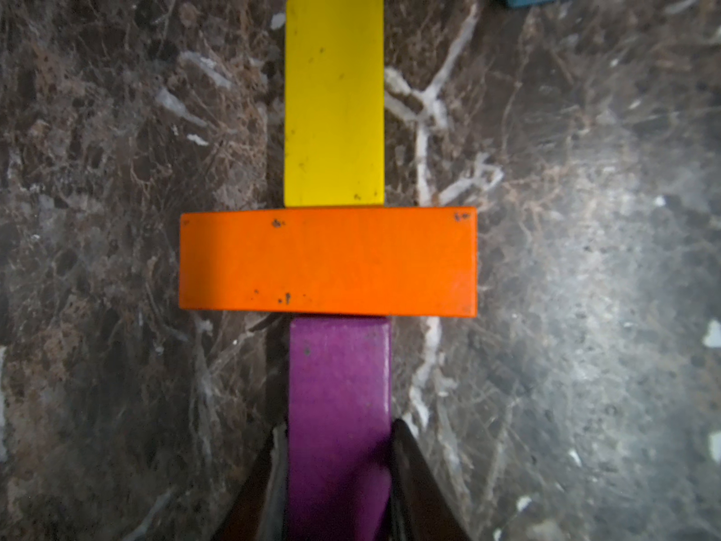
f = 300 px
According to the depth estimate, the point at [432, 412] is 100 mm from the camera.
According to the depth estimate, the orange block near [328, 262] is 88 mm from the camera.
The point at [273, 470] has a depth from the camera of 73 mm.
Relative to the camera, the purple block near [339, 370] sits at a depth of 87 mm.
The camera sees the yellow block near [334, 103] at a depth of 88 mm.
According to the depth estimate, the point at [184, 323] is 105 mm from the camera.
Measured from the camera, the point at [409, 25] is 102 mm away.
